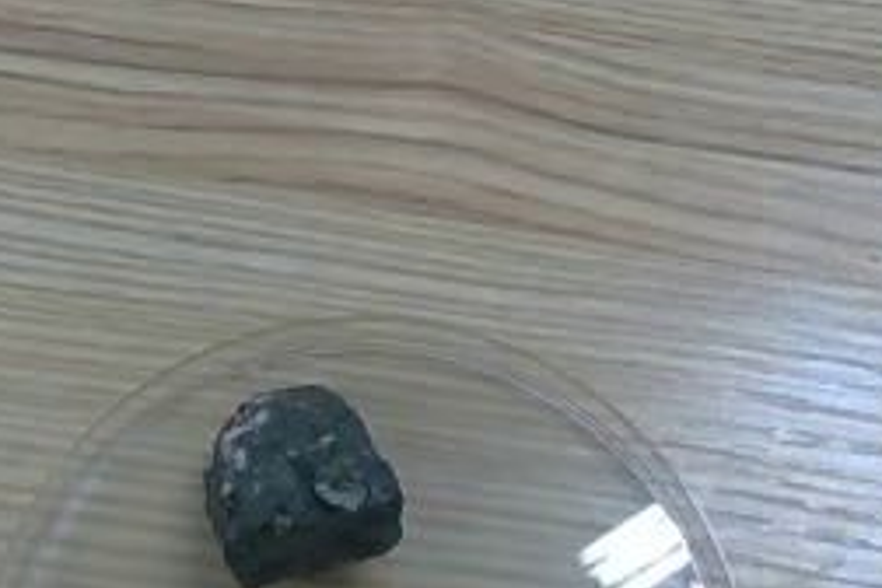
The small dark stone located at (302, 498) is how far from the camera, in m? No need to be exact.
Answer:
Close to 0.17 m.
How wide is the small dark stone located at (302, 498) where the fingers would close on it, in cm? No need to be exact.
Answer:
About 2 cm across.
